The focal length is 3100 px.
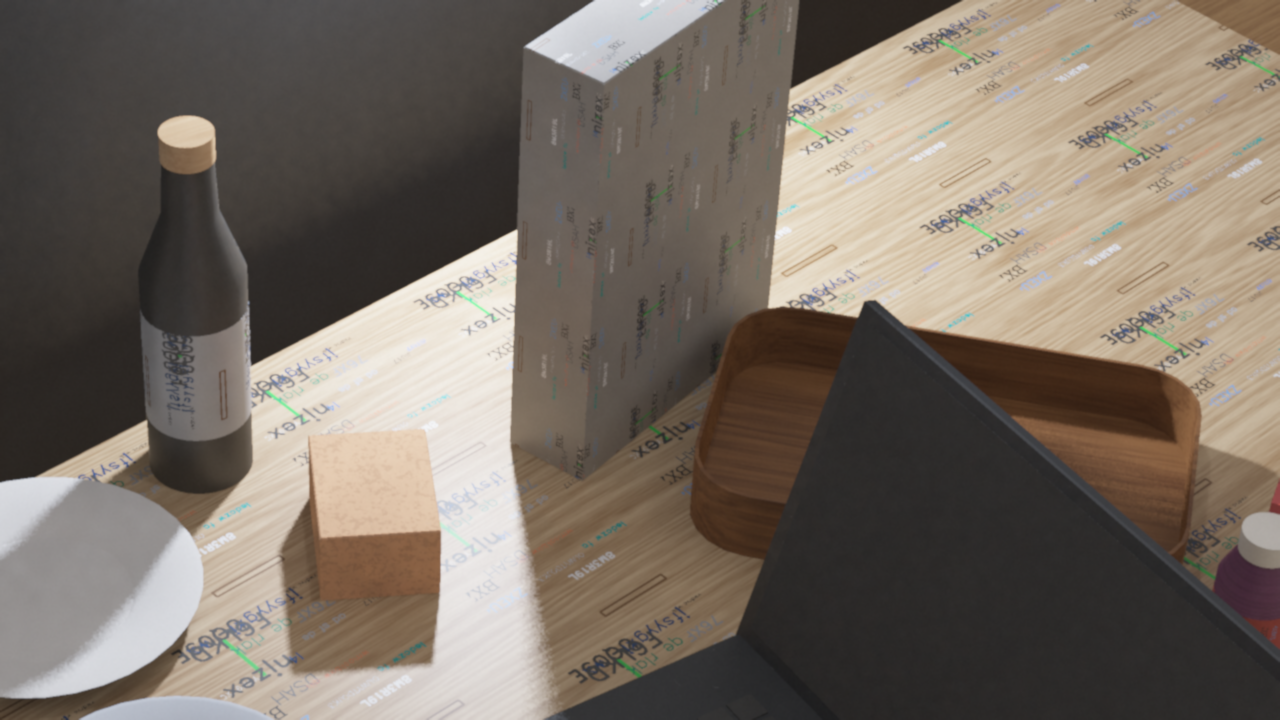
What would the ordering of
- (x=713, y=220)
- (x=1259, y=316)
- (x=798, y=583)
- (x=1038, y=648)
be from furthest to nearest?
(x=1259, y=316) → (x=713, y=220) → (x=798, y=583) → (x=1038, y=648)

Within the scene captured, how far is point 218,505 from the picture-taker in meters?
1.774

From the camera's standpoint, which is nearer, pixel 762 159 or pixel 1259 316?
pixel 762 159

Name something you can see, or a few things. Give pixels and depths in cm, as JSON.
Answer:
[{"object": "box", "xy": [641, 211], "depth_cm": 172.8}]

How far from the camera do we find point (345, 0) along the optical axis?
187.8 cm

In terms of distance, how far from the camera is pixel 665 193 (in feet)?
5.715

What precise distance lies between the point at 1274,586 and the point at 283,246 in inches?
26.25

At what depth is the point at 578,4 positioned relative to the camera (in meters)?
2.042

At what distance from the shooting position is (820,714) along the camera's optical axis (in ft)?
5.410

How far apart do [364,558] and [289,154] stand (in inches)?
12.67

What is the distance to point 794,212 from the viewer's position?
79.88 inches

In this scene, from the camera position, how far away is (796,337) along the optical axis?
6.192 feet

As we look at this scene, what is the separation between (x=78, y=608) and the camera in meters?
1.696

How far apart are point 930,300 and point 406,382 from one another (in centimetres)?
34.1

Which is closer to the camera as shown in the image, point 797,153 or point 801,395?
point 801,395

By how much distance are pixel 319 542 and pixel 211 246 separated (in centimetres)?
17.2

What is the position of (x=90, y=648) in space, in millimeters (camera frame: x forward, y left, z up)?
(1672, 296, -156)

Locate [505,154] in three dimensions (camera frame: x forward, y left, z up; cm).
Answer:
(206.5, 9.0, 13.7)
